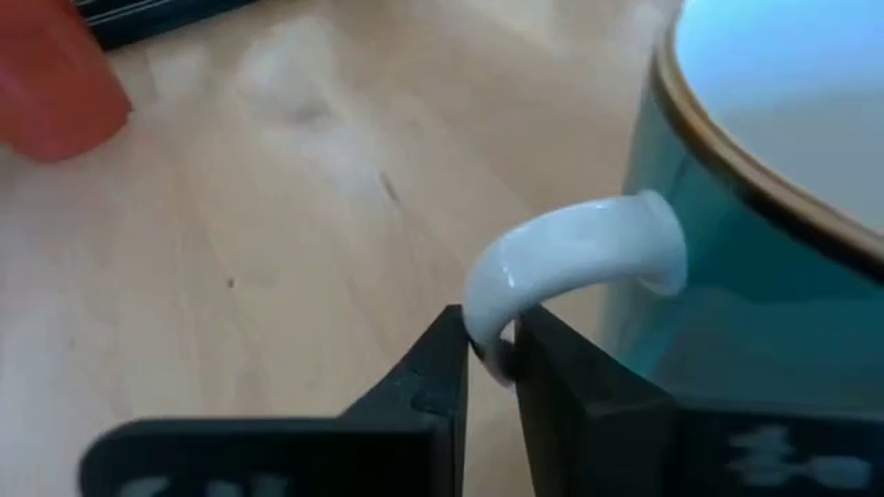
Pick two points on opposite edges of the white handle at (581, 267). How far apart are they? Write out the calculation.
Real span ≈ 4.5 cm
Opposite edges: (467, 329), (675, 217)
Span in the image = √((675 - 467)² + (329 - 217)²) = 236 px
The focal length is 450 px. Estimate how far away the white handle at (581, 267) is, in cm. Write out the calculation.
Distance = focal length × real span / span in the image = 450 × 4.5 / 236 = 8.6 cm
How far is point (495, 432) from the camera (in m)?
0.150
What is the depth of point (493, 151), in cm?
23.6
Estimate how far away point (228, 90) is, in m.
0.301
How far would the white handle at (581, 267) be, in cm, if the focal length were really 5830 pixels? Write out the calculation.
Distance = focal length × real span / span in the image = 5830 × 4.5 / 236 = 111.2 cm
